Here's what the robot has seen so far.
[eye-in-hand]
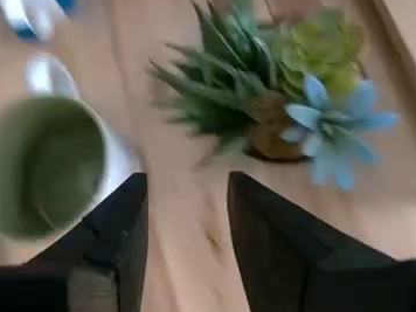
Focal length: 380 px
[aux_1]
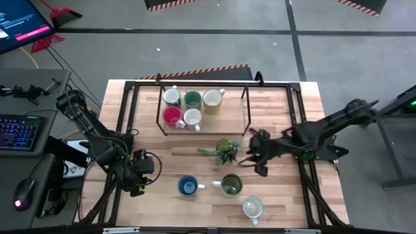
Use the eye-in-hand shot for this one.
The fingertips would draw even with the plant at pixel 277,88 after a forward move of 5 inches.
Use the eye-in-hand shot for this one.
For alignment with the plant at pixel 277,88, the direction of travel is right.
